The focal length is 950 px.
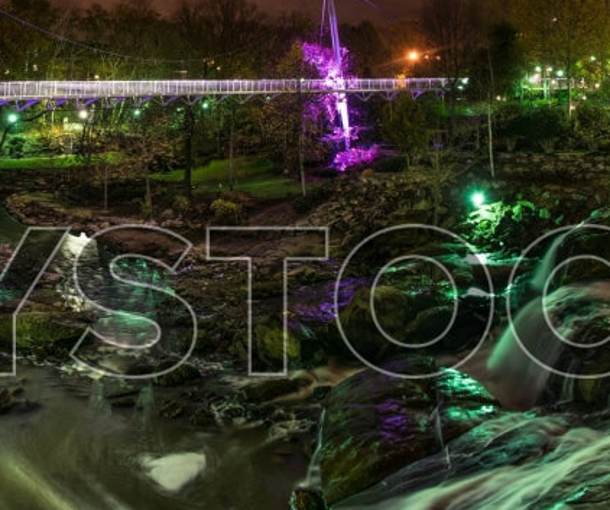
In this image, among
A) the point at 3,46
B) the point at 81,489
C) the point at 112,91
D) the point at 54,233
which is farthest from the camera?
the point at 3,46

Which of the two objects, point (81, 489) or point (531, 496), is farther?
point (81, 489)

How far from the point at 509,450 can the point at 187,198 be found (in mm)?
33854

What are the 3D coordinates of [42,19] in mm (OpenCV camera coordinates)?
(-20625, -18488, 73324)

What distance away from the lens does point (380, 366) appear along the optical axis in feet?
65.9

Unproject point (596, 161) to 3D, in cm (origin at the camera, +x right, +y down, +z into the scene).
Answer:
(1206, -389, 4185)

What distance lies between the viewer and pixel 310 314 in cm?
2489

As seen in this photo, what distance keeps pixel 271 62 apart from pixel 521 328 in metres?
61.5

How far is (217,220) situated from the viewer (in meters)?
42.1

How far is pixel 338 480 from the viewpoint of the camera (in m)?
14.6

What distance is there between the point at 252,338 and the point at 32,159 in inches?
1615

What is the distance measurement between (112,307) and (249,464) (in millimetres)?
13420

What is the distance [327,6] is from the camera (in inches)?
2551

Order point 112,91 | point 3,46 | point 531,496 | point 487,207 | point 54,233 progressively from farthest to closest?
1. point 3,46
2. point 112,91
3. point 54,233
4. point 487,207
5. point 531,496

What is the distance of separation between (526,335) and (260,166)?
37261mm

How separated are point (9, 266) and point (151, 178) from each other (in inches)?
832

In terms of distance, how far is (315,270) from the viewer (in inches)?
1175

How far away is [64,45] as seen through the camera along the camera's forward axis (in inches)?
2872

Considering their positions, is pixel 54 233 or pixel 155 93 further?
pixel 155 93

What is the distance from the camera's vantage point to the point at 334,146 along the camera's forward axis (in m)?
54.1

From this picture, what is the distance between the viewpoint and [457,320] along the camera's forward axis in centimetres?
2217

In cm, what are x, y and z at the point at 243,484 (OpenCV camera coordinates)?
(-105, 387, 1577)

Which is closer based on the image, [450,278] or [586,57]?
[450,278]
